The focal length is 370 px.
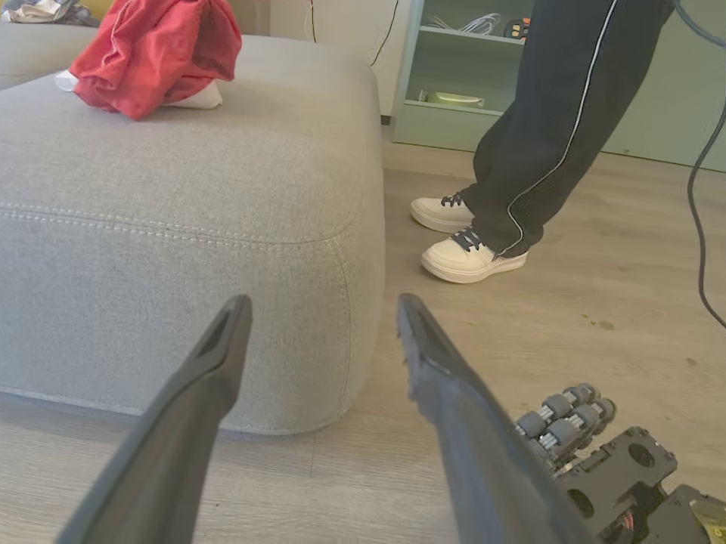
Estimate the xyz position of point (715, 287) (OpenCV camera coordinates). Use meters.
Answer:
(0.926, 0.041, 1.007)

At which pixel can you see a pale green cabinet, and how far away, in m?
(451,76), 1.510 m

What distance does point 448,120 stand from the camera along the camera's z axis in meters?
1.486

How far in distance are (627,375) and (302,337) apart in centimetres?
69.4

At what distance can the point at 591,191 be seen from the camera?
4.576ft

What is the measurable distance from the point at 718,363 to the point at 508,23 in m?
1.217

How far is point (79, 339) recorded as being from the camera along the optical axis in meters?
0.308

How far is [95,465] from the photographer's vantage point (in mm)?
432

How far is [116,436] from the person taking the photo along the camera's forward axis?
1.523 ft

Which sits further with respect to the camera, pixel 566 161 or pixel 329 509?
pixel 566 161

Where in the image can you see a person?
(556, 113)

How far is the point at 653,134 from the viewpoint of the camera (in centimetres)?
174.6

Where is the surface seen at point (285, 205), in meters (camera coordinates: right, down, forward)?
(-0.066, -0.056, 0.305)

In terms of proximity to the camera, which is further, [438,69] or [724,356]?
[438,69]

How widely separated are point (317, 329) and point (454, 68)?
1518 mm

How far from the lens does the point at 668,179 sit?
1.639 m

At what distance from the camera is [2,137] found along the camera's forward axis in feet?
1.005

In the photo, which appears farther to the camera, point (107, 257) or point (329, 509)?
point (329, 509)

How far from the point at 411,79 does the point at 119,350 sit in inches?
59.13
